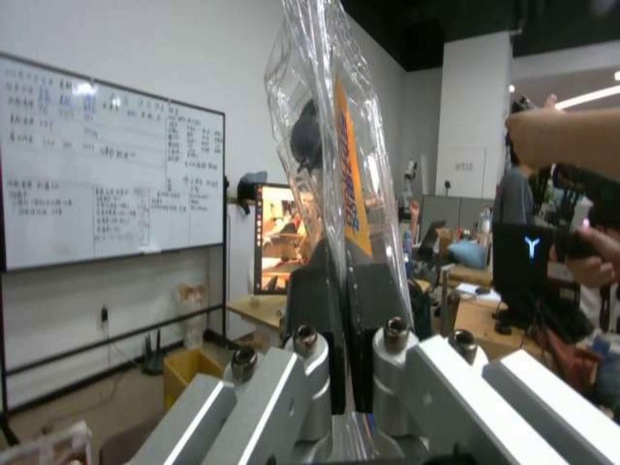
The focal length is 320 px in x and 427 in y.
At what distance from the camera does the surface at (497, 325) appear? 1.32 m
Work out how far the surface at (29, 365) is from the camera's viewpoint. 1.90 m
What distance is there between the surface at (236, 50) and the surface at (497, 325)? 2.56 m
Work out how far the surface at (90, 227) is from the camera's viewpoint. 2.00 m
What is the depth value of the surface at (204, 305)? 2.78 m
Report the depth value at the surface at (216, 336). 2.81 m
please estimate depth for the surface at (236, 50) 2.79 m
